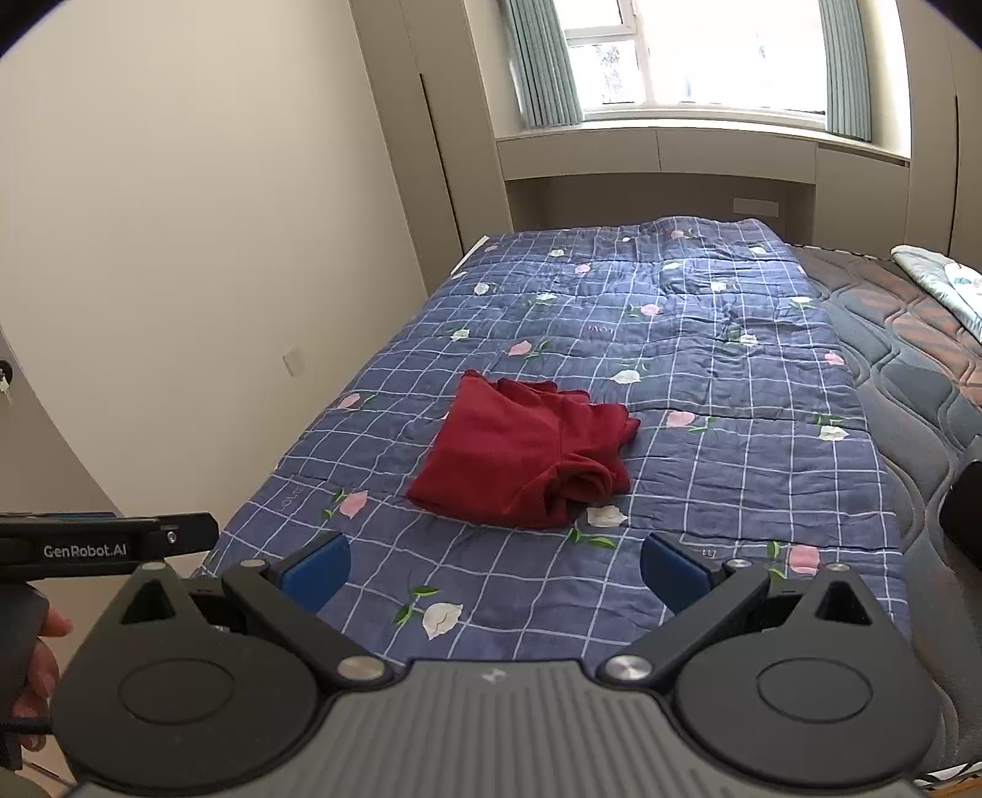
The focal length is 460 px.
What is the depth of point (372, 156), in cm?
173.2
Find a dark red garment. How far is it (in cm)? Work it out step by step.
Pixel: (520, 453)
Edges: (435, 440), (625, 469)
Apparent size = √((625 - 435)² + (469 - 440)²) = 192 px
Physical size ≈ 24.1 cm
Depth = focal length × physical size / apparent size = 460 × 24.1 / 192 = 57.7 cm
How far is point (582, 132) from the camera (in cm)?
151.9
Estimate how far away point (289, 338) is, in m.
1.516
